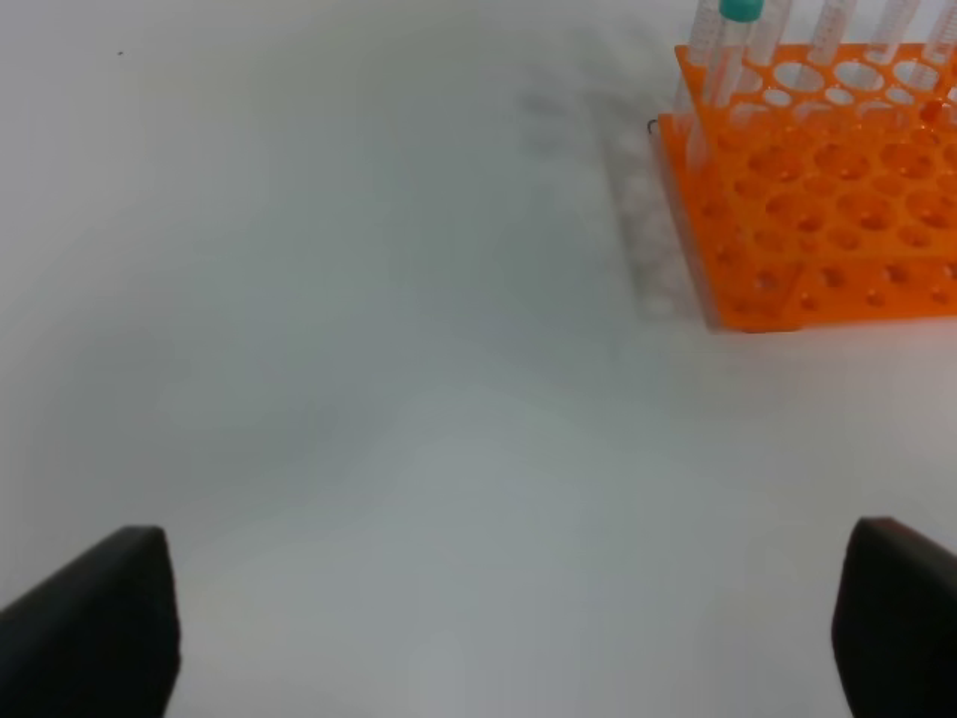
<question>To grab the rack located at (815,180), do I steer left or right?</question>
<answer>right</answer>
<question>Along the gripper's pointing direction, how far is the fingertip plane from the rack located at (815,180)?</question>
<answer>28.8 centimeters</answer>
